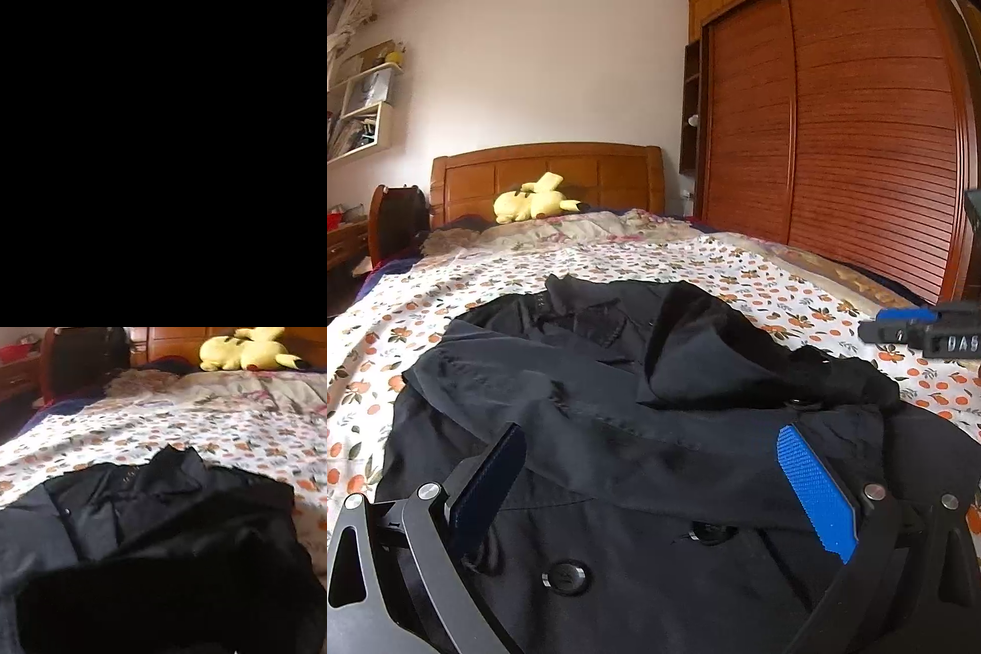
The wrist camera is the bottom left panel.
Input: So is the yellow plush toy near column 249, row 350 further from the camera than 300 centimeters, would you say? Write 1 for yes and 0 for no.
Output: 0
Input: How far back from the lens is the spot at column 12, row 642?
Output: 25.9 centimeters
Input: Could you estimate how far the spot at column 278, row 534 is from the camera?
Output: 34.2 centimeters
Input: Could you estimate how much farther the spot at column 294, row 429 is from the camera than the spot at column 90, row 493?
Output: 30.1 centimeters
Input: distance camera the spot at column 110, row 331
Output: 166.8 centimeters
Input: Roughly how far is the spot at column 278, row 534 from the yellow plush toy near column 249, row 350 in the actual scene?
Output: 144.5 centimeters
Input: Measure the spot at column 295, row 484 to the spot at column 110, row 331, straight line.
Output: 147.1 centimeters
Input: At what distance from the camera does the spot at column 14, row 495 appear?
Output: 61.7 centimeters
